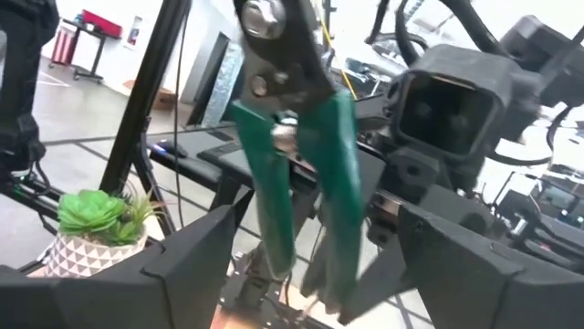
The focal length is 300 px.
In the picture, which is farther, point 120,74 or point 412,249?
point 120,74

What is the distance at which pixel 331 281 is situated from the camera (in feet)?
0.38

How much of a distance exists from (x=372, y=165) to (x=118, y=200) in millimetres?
478

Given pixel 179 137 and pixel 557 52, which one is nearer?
pixel 557 52

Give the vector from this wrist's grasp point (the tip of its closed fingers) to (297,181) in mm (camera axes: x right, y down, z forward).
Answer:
(-4, -7, 115)

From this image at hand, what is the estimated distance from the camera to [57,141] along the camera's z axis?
2.75 meters

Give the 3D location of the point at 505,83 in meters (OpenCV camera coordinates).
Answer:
(0.105, -0.040, 0.141)

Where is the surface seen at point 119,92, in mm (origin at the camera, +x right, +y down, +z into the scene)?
(-3041, -1306, 5230)

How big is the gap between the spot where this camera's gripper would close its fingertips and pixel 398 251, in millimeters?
47

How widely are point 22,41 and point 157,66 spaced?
260 millimetres

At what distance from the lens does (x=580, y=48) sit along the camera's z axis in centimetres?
16.2

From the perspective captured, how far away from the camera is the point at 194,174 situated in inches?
43.45

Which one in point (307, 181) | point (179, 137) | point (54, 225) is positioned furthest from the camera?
point (179, 137)

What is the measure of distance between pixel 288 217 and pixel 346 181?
3.8 cm

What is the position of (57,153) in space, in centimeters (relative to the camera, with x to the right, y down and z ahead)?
(-204.5, -11.4, 258.1)

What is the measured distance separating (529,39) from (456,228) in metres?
0.15

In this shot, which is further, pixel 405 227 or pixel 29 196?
pixel 29 196

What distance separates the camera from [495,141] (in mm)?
150

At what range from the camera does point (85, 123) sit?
3.42m

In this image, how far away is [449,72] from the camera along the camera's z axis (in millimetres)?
145

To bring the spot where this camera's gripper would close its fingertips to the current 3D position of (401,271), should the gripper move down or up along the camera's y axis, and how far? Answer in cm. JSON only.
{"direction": "down", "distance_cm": 2.7}

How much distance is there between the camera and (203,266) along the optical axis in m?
0.08

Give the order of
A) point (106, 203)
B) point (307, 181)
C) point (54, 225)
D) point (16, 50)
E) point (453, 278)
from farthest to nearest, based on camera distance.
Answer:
point (54, 225) > point (16, 50) > point (106, 203) > point (307, 181) > point (453, 278)

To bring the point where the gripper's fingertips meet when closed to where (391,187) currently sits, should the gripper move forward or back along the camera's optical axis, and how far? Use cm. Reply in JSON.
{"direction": "forward", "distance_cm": 6.3}

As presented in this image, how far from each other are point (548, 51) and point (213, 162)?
1141mm

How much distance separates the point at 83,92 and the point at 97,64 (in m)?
0.86

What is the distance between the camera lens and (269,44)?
0.09 m
